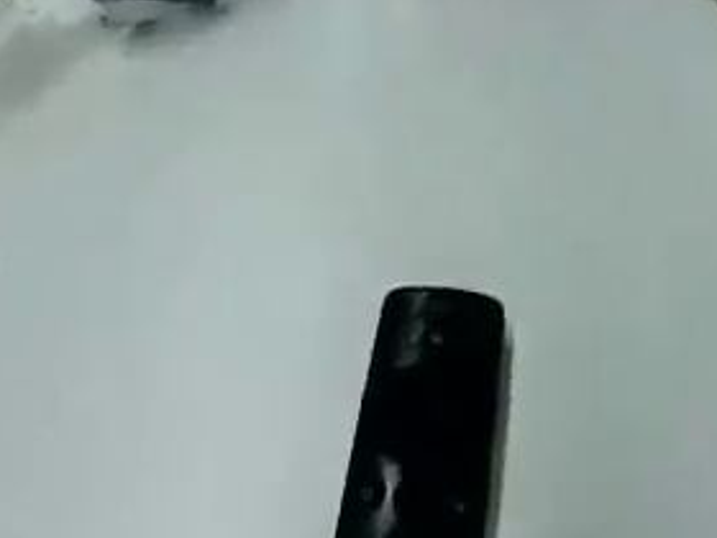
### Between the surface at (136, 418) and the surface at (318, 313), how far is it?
2.8 inches.

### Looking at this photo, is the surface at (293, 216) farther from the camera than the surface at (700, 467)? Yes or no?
Yes.

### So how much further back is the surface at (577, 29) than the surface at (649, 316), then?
6.0 inches.

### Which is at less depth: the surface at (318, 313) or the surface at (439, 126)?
The surface at (318, 313).

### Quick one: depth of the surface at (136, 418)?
6.4 inches.

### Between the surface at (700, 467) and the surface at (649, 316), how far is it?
2.2 inches.

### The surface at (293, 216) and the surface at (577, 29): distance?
9.7 inches.

